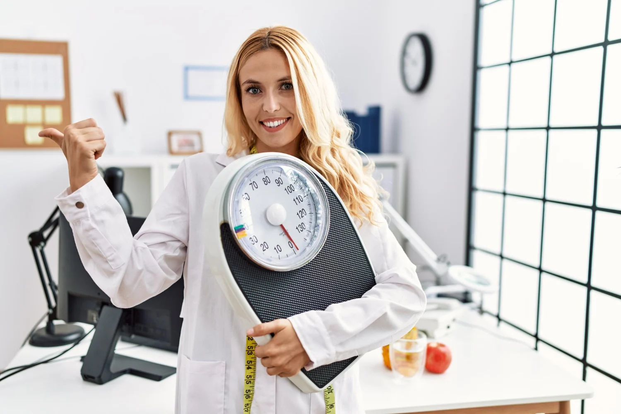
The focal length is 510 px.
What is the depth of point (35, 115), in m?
2.789
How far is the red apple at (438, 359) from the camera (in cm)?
156.6
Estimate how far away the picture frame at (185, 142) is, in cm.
297.9
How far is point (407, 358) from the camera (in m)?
1.486
